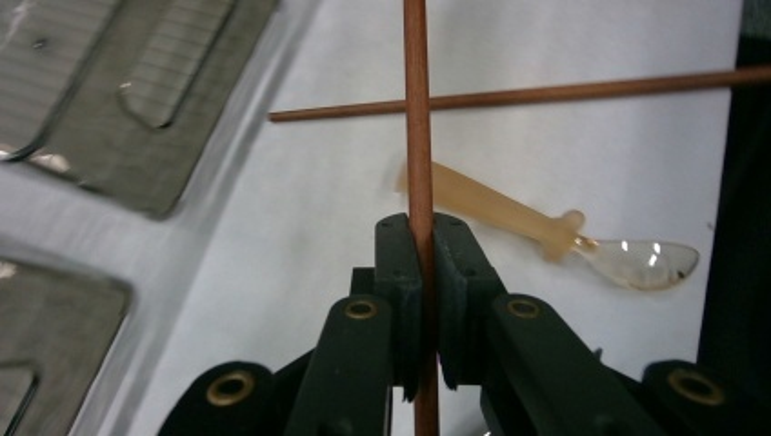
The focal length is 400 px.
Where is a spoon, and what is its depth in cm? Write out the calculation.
Position in the image: (646, 266)
Endpoints: (549, 260), (564, 215)
Size in the image = √((564 - 549)² + (260 - 215)²) = 47 px
Real size ≈ 2.0 cm
Depth = focal length × real size / size in the image = 400 × 2.0 / 47 = 17.0 cm
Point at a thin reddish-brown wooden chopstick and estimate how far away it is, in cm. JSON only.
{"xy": [748, 77], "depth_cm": 18.6}
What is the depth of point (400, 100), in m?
0.201
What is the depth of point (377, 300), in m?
0.072
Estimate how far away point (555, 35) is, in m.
0.208
